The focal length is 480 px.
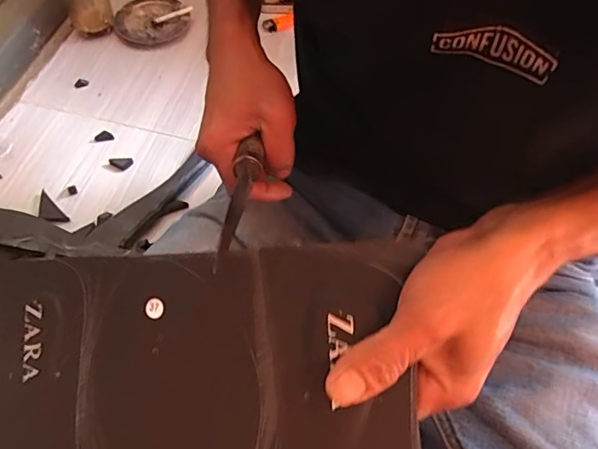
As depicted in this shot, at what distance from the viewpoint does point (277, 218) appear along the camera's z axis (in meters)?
0.39

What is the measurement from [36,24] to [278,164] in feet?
1.90

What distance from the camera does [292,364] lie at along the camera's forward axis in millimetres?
246

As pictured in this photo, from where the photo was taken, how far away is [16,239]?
0.52 meters

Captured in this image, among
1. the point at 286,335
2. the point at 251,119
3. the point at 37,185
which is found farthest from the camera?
the point at 37,185

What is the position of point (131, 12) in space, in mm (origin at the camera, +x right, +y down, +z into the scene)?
(-270, -341, 756)

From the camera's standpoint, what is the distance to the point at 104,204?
575mm

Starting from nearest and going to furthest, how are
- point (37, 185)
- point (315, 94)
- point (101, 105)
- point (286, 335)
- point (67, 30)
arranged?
point (286, 335) < point (315, 94) < point (37, 185) < point (101, 105) < point (67, 30)

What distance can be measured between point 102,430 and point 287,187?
0.20 m

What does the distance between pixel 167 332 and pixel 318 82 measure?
209 millimetres

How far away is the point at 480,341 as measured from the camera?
223 millimetres

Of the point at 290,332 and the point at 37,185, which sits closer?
the point at 290,332

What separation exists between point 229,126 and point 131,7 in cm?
56.9

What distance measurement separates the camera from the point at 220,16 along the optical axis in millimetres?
343

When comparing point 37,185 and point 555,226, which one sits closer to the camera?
point 555,226

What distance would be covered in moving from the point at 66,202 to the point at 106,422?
391 millimetres

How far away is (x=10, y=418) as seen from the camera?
0.27 meters

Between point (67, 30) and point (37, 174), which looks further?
point (67, 30)

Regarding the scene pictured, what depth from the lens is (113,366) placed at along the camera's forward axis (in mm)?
261

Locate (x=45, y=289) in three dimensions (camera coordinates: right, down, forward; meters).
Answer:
(-0.154, 0.039, 0.283)

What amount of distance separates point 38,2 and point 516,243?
75.8cm

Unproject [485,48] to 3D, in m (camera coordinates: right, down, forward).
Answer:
(0.091, -0.086, 0.240)

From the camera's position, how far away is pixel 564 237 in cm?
24.1
